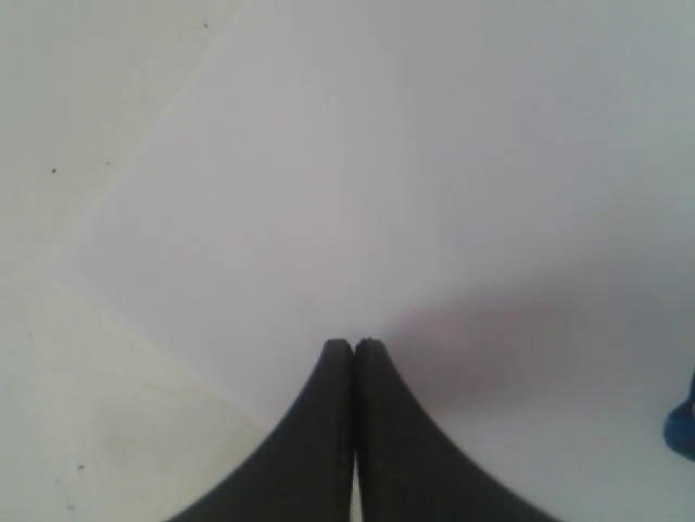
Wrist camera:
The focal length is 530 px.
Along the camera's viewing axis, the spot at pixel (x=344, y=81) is 0.14 m out.
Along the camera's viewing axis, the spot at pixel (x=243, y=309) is 0.13 m out.
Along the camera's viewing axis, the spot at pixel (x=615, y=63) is 0.14 m out.
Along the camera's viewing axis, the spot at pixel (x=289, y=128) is 0.14 m out.
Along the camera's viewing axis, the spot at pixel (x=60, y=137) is 0.14 m out.
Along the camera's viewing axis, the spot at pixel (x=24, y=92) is 0.14 m out.
